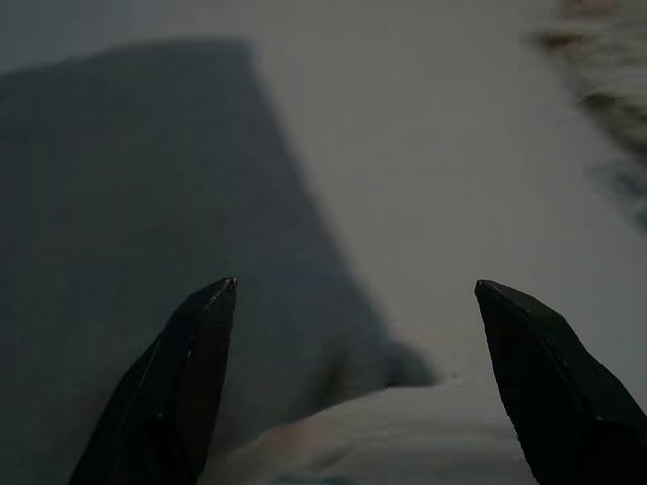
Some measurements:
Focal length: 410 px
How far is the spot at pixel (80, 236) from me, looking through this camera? 0.229 m.
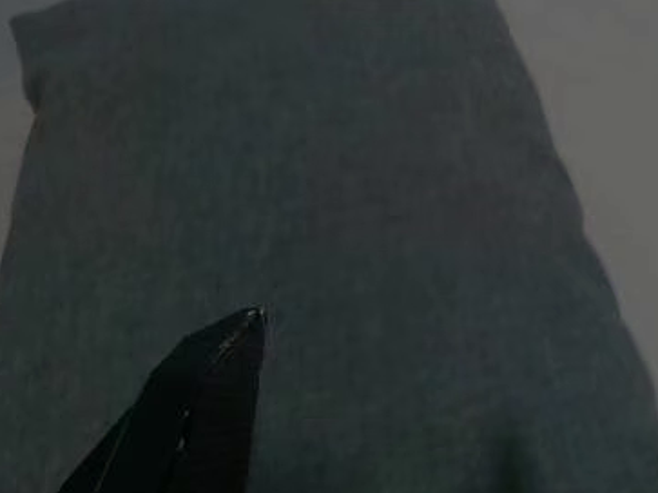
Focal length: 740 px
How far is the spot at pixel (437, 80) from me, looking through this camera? 0.307 m.
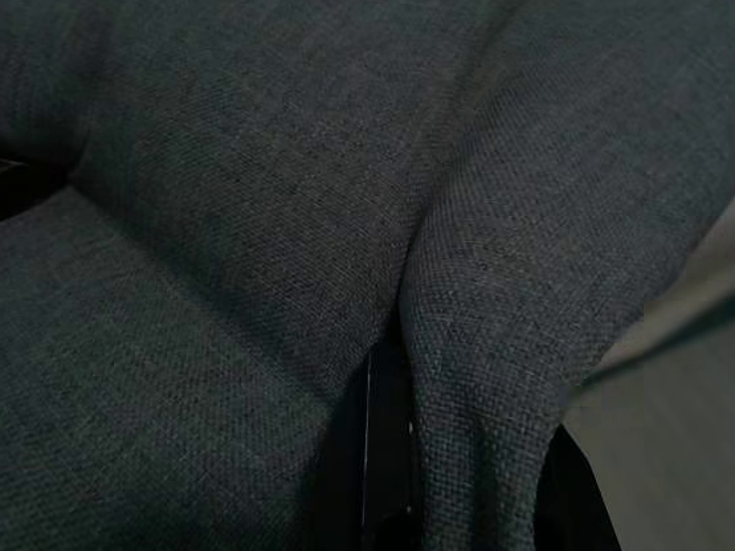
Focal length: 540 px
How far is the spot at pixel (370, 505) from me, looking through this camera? 0.065 m.
